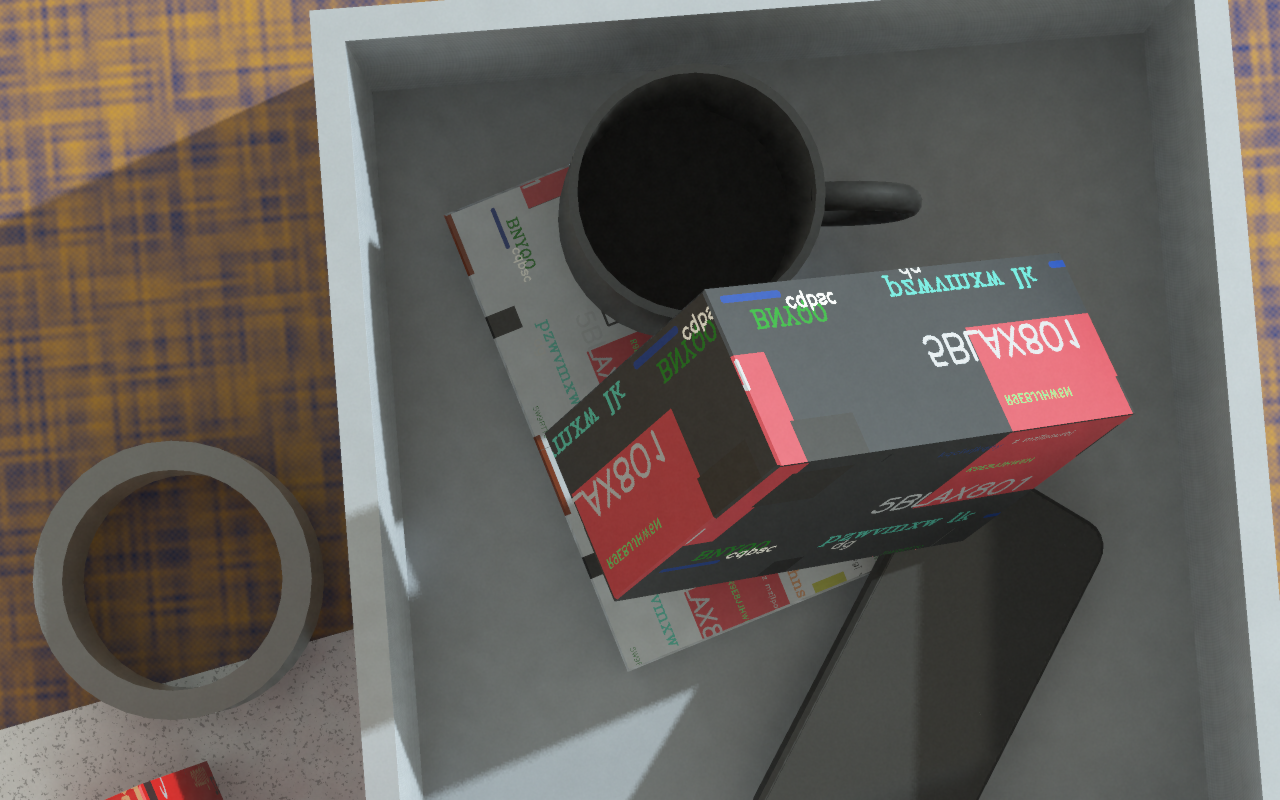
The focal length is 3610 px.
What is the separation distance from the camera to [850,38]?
125.9 centimetres

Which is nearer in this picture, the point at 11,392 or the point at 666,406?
the point at 666,406

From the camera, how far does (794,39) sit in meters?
1.251

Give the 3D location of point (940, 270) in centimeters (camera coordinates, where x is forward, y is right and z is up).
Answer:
(115.5, 9.6, 4.1)

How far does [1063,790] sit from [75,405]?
37.9 centimetres

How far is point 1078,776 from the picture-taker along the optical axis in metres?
1.284

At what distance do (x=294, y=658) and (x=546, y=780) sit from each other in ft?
0.327

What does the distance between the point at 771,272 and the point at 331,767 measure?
23.7cm

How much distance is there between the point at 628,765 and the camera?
128.4cm

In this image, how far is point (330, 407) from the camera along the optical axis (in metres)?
1.296

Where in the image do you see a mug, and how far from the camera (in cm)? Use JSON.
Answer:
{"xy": [701, 193], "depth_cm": 125.2}

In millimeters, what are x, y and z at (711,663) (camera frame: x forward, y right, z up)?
(1286, 25, -94)

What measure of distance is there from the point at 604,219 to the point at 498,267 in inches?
1.61

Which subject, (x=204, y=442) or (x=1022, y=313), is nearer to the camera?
(x=1022, y=313)

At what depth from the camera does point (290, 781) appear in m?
1.287

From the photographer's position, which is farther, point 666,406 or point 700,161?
point 700,161

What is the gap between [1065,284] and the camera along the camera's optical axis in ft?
3.892

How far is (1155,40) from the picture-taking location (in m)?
1.271

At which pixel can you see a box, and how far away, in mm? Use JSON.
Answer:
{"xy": [834, 420], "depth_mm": 1094}
